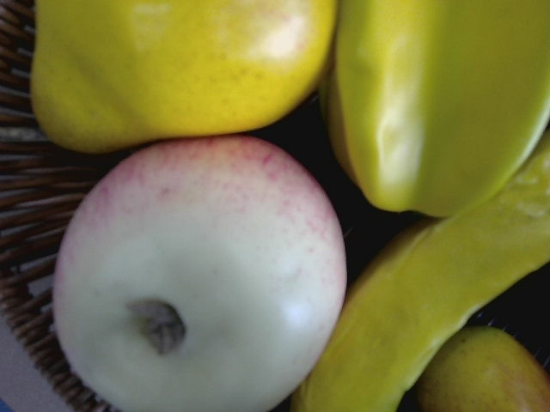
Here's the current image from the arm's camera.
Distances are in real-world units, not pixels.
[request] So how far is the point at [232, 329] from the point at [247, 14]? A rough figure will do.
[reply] 6 cm.
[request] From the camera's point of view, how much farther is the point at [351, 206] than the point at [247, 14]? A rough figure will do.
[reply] 7 cm.
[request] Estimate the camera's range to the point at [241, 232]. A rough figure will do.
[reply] 9 cm.
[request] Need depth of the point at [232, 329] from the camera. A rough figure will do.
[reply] 9 cm.
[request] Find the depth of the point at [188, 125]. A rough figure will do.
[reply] 9 cm.
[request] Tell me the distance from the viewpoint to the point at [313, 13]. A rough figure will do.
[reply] 8 cm.
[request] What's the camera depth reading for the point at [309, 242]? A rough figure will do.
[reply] 9 cm.
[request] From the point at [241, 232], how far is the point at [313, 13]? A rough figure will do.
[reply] 5 cm.
